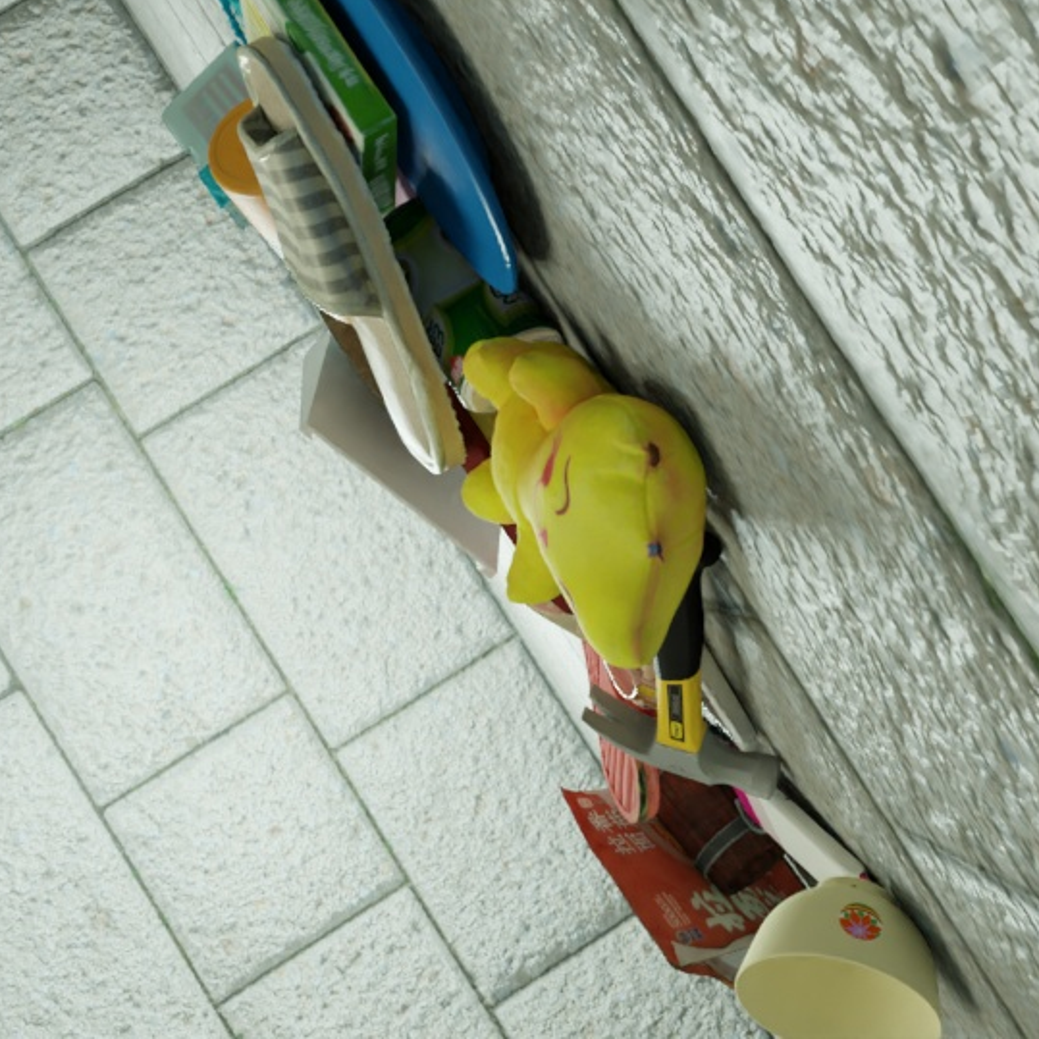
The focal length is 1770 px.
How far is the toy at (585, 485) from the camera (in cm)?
88.6
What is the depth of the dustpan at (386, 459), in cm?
145.0
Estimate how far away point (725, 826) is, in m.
1.272
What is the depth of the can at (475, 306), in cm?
101.4
